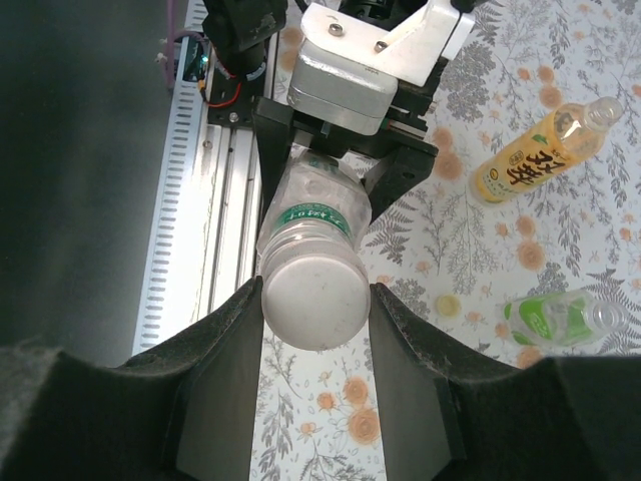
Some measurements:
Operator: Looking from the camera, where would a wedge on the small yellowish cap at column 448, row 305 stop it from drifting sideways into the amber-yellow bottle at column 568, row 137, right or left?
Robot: right
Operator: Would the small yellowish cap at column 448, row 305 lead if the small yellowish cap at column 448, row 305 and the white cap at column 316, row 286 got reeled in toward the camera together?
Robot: no
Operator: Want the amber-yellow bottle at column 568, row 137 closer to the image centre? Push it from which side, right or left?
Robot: right
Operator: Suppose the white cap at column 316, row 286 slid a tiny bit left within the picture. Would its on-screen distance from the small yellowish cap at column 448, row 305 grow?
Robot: yes
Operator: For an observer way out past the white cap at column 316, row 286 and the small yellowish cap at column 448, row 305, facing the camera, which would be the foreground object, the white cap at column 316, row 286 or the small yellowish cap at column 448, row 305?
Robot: the small yellowish cap
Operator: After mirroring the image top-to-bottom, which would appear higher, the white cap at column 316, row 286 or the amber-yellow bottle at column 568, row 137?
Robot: the white cap
